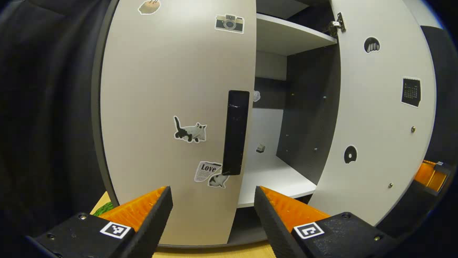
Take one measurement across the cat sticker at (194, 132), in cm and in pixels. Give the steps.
Physical size: about 4.8 cm
Edges: (175, 127), (206, 136)
Size in the image = sqrt((206 - 175)^2 + (136 - 127)^2) = 32 px
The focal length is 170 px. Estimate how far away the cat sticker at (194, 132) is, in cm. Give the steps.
Distance from the camera = focal length * physical size / size in the image = 170 * 4.8 / 32 = 25.5 cm
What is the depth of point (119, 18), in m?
0.193
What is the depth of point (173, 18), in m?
0.212
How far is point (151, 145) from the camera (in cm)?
24.3
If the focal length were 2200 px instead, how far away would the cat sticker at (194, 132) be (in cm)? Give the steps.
Distance from the camera = focal length * physical size / size in the image = 2200 * 4.8 / 32 = 330.0 cm
